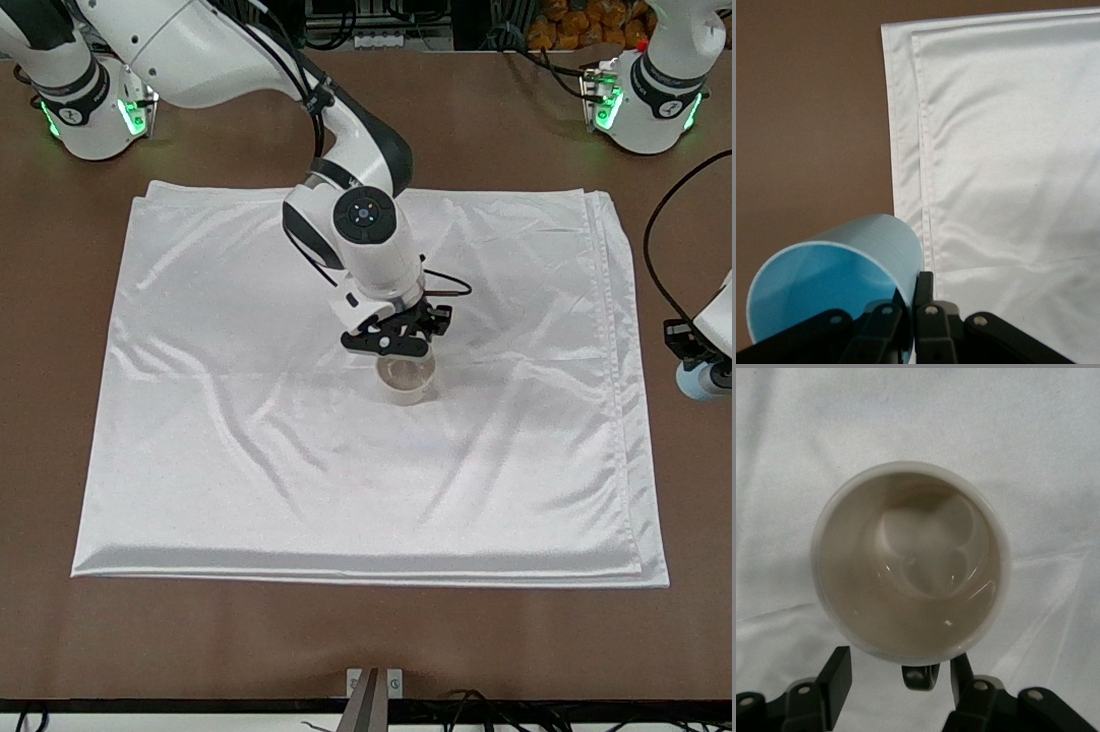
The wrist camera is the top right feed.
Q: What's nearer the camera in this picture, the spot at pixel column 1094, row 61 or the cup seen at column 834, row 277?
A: the cup seen at column 834, row 277
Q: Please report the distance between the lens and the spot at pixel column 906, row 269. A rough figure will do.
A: 14 cm
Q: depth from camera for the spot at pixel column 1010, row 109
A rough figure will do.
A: 42 cm
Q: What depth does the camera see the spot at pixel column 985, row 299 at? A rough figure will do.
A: 45 cm
